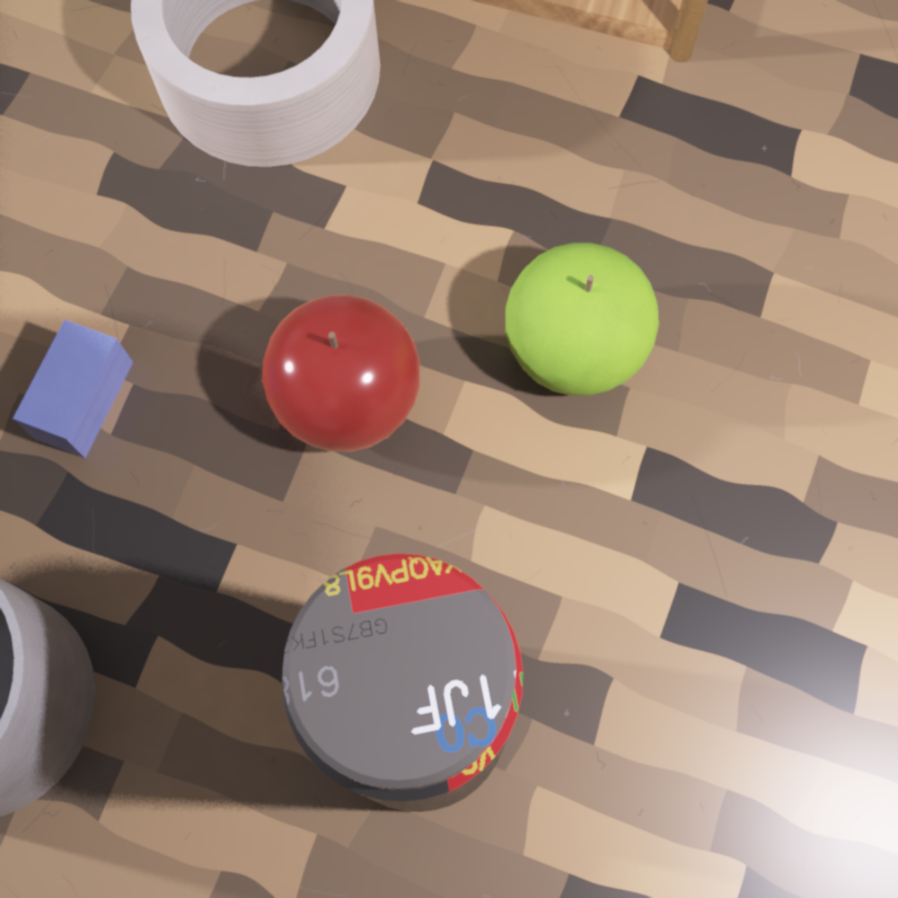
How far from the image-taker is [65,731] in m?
0.446

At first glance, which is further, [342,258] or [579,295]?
[342,258]

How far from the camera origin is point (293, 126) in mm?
520

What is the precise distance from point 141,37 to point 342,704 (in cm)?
32.0

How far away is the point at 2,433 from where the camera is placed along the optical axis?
509 millimetres

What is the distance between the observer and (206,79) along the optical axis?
0.504 m

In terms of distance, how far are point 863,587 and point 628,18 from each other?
0.890 feet

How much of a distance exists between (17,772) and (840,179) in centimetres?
41.3

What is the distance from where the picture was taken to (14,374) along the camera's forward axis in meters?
0.517

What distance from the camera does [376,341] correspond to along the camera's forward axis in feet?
1.514

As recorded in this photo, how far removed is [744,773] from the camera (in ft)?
1.524

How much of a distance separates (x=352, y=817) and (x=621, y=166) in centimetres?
29.9

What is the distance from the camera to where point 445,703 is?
323mm

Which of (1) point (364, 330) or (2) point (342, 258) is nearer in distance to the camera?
(1) point (364, 330)

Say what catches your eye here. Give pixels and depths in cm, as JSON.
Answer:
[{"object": "block", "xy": [74, 389], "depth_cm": 48.7}]

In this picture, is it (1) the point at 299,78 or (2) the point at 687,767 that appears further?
(1) the point at 299,78

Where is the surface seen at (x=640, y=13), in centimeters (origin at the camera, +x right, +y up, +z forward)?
(8.7, 19.7, 55.4)

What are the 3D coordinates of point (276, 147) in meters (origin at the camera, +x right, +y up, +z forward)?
(-0.075, 0.131, 0.533)
